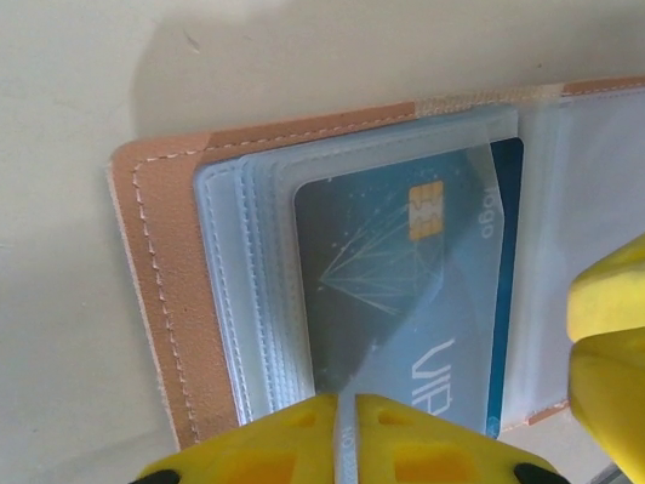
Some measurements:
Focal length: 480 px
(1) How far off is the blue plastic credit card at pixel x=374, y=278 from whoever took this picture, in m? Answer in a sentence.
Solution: The blue plastic credit card at pixel x=374, y=278 is at a depth of 0.099 m.
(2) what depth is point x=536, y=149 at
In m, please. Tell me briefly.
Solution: The camera is separated from point x=536, y=149 by 0.114 m.
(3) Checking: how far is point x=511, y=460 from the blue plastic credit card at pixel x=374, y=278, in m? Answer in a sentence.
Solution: Point x=511, y=460 and the blue plastic credit card at pixel x=374, y=278 sit about 0.044 m from each other.
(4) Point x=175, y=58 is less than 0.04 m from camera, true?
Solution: no
